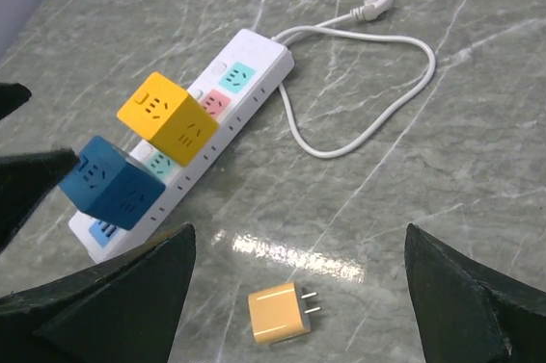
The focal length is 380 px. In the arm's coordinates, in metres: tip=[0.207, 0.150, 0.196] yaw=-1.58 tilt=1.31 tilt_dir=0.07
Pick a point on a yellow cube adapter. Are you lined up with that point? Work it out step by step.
Yellow cube adapter: pixel (161, 113)
Going straight down, the gripper lands at: (372, 301)
Gap right in the picture ~ -0.171 m
Gap up in the picture ~ 0.162 m
Picture right, in the arm's axes = (cos(yaw), sin(yaw)) = (cos(-1.58), sin(-1.58)) = (-0.009, -1.000)
Picture up, in the arm's axes = (-sin(yaw), cos(yaw)) = (1.000, -0.009)
Move = gap right * picture right + gap up * picture up = -0.171 * (-0.009, -1.000) + 0.162 * (1.000, -0.009) = (0.164, 0.170) m
Target = tip + move = (0.207, 0.150) + (0.164, 0.170) = (0.371, 0.320) m
Distance to move = sqrt(0.164**2 + 0.170**2) = 0.236 m
Lined up (within 0.02 m)? 0.236 >= 0.02, so no
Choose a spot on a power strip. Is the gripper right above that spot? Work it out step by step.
Power strip: pixel (251, 55)
Going straight down, the gripper lands at: (372, 301)
Gap right in the picture ~ -0.114 m
Gap up in the picture ~ 0.268 m
Picture right, in the arm's axes = (cos(yaw), sin(yaw)) = (cos(-1.58), sin(-1.58)) = (-0.009, -1.000)
Picture up, in the arm's axes = (-sin(yaw), cos(yaw)) = (1.000, -0.009)
Move = gap right * picture right + gap up * picture up = -0.114 * (-0.009, -1.000) + 0.268 * (1.000, -0.009) = (0.269, 0.112) m
Target = tip + move = (0.207, 0.150) + (0.269, 0.112) = (0.476, 0.262) m
Distance to move = sqrt(0.269**2 + 0.112**2) = 0.291 m
Lined up (within 0.02 m)? 0.291 >= 0.02, so no
